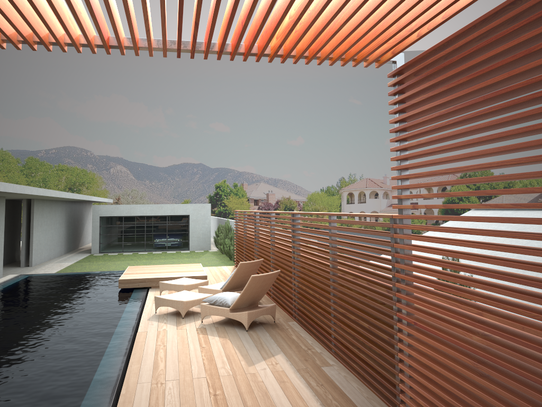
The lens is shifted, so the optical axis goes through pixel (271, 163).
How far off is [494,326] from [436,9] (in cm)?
207

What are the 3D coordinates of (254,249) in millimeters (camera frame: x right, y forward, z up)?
(-391, 11331, -2060)

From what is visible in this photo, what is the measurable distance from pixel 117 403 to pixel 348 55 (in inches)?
163

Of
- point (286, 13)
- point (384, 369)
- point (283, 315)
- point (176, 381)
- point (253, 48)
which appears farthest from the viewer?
point (283, 315)

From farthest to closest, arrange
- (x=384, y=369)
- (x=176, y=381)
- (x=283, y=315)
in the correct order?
(x=283, y=315)
(x=176, y=381)
(x=384, y=369)

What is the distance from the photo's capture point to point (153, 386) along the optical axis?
4837 millimetres

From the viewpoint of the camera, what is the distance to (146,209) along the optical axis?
27.6m

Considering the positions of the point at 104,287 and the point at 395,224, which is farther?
the point at 104,287

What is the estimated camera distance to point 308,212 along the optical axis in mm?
6758

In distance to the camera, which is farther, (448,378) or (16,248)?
(16,248)

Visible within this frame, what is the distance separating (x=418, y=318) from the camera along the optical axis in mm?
3887

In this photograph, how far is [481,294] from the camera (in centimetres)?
311

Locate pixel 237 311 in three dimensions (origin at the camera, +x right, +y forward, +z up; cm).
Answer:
(-52, 727, -228)

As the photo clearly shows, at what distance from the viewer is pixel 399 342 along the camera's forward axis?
4117 mm

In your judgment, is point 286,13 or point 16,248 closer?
point 286,13

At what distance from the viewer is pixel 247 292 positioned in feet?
23.2

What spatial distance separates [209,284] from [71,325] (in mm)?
4149

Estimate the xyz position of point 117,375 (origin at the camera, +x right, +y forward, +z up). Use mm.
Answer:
(-1703, 5181, -2338)

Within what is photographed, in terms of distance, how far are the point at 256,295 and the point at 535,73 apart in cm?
559

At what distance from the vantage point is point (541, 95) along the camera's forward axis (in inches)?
98.7

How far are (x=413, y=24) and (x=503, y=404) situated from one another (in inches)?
100

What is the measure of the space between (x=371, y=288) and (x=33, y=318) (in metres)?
6.12

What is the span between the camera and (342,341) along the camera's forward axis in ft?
17.8
